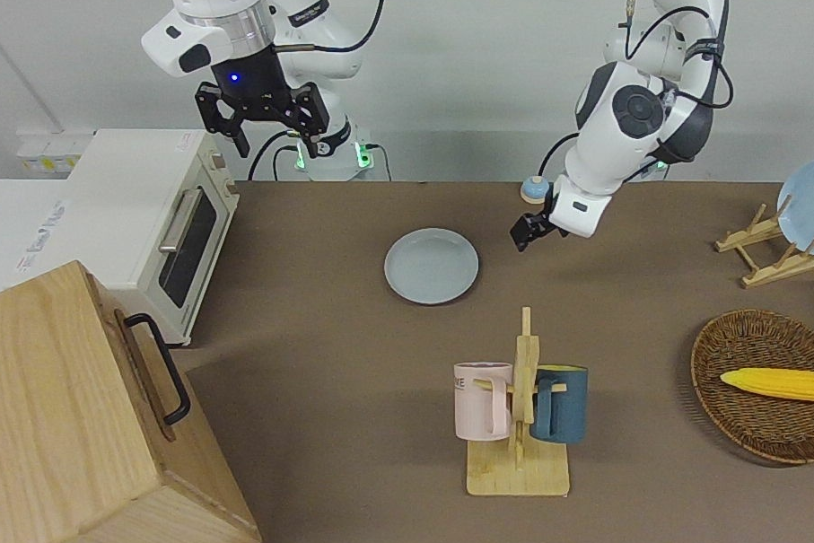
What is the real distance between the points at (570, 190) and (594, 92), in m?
0.133
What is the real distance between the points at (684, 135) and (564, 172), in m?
0.168
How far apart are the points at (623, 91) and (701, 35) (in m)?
0.206
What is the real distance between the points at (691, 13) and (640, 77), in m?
0.146
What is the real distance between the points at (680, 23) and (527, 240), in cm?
39.5
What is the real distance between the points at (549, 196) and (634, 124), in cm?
20.5
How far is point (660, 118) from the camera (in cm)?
67.7
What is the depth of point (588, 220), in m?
0.773
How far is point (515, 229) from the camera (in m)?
0.891
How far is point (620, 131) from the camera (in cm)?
67.1
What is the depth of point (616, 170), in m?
0.718
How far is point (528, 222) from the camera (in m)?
0.860
